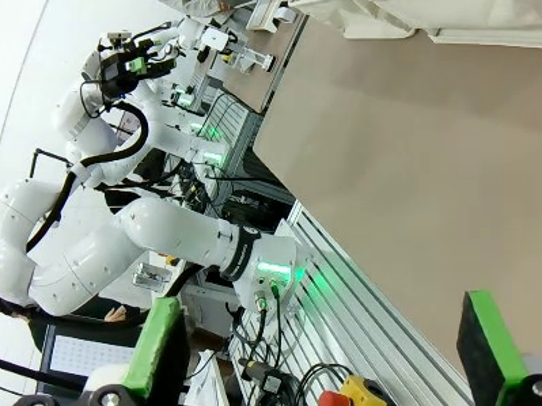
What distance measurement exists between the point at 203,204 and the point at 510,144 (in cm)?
193.8

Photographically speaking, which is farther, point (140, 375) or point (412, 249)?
point (412, 249)

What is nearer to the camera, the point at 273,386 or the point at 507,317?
the point at 507,317

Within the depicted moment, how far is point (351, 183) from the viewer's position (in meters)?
0.717

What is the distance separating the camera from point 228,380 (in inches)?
49.34

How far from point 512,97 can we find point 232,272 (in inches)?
30.41

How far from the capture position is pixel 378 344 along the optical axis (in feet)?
2.524

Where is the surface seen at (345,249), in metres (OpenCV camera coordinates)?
(0.102, 0.064, 0.670)

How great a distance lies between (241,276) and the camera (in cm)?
111.2

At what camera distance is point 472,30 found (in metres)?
0.509

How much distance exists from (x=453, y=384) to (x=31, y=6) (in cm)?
526.4

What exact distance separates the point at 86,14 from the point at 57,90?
2.762 ft

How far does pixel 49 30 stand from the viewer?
15.034ft

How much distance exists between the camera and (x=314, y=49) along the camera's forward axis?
1066 millimetres

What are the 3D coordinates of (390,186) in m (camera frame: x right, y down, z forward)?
(0.153, -0.021, 0.618)

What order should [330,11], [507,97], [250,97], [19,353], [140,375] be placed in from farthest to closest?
[19,353]
[250,97]
[330,11]
[507,97]
[140,375]

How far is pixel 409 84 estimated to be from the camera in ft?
2.131

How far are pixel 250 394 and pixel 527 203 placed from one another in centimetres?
85.4

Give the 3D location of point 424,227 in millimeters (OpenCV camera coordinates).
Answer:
(170, 28, 528)

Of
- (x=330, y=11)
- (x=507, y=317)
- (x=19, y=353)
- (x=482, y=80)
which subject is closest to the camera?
(x=507, y=317)

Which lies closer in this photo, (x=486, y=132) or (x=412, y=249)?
(x=486, y=132)

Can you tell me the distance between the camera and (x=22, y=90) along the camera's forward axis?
15.198 feet

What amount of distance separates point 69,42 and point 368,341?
4.883m
